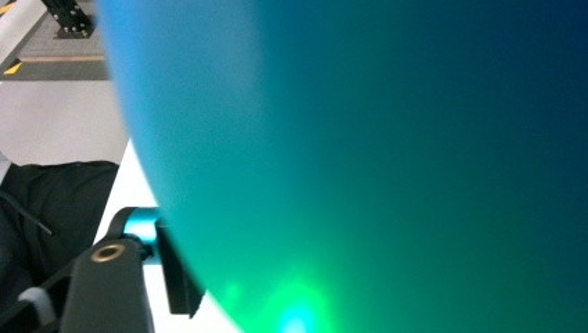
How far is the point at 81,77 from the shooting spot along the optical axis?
4.273 feet

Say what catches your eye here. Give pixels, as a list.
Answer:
- bottle [382, 151]

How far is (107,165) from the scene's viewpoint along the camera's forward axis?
40.2cm

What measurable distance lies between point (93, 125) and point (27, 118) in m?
0.30

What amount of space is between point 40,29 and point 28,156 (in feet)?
2.53

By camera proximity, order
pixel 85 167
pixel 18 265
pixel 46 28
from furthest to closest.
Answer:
pixel 46 28
pixel 85 167
pixel 18 265

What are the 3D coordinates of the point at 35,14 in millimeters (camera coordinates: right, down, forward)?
(-1272, -747, 1479)

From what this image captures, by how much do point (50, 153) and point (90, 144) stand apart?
0.14 meters

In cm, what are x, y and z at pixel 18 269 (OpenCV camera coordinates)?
(-28.7, 10.8, 31.3)

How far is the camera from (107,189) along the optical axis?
36.0 cm

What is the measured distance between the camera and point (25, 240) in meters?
0.33

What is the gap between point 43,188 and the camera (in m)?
0.35

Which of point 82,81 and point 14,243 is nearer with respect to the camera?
point 14,243

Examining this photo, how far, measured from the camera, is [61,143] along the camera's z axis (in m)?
1.11

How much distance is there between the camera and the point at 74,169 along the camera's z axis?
0.38 meters

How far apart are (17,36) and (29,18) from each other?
0.458 feet

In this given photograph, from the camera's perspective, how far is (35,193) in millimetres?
346

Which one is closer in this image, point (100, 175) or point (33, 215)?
point (33, 215)
